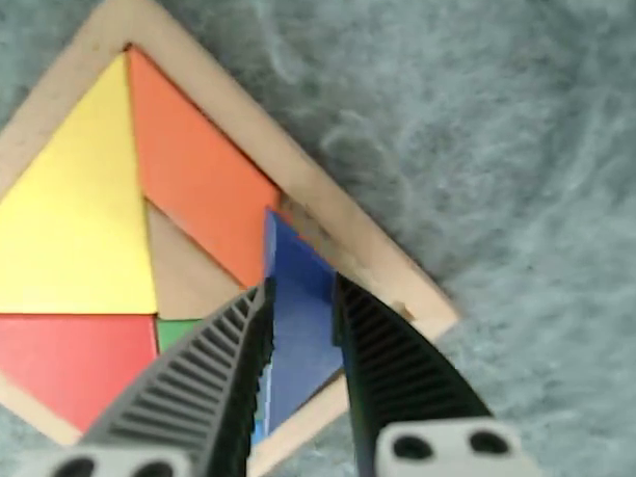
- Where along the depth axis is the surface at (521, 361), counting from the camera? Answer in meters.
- About 0.147 m.
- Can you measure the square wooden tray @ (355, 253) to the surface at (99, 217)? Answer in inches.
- About 2.6 in.
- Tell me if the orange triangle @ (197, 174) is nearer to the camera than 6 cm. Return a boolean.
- false
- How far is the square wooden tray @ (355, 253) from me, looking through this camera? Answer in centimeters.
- About 12.6 cm.
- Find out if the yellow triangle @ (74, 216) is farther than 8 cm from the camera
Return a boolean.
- true
